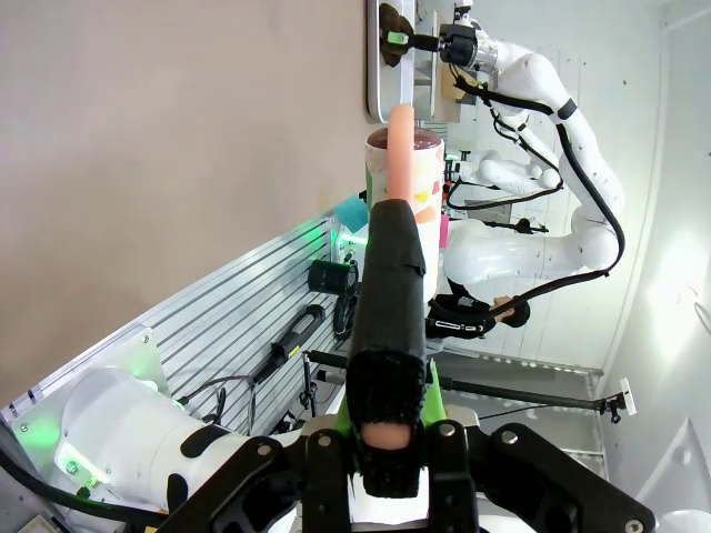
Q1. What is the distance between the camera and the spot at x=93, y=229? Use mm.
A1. The spot at x=93, y=229 sits about 249 millimetres away.

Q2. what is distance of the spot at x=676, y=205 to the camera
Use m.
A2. Its depth is about 2.729 metres.

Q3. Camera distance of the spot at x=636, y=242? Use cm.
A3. Depth: 340.8 centimetres.

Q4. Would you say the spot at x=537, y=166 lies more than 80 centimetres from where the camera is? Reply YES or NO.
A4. YES.

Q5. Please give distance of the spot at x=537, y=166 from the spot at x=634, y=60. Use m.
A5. roughly 2.350 metres

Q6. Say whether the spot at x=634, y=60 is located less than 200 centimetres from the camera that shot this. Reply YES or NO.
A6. NO.

